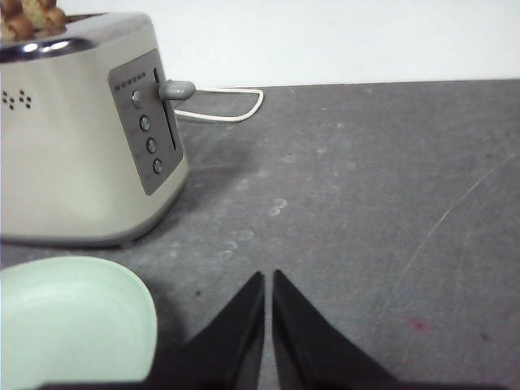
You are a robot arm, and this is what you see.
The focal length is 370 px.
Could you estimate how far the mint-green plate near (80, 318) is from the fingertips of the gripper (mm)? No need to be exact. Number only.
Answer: 217
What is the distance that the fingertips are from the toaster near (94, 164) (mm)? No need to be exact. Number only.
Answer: 222
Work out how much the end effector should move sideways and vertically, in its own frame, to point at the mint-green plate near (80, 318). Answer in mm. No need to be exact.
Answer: 140 to the left, 115 down
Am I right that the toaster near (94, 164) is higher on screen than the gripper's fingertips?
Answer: yes
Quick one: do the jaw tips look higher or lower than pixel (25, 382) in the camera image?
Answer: higher
